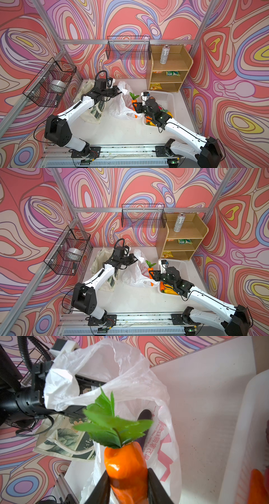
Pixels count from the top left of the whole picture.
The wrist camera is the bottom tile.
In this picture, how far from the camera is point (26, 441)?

Approx. 50 cm.

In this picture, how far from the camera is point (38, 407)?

Approx. 15 cm.

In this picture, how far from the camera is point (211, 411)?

Approx. 27 cm.

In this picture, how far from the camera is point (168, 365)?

Approx. 46 cm.

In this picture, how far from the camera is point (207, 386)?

Approx. 30 cm.

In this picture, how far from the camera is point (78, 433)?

Approx. 35 cm.

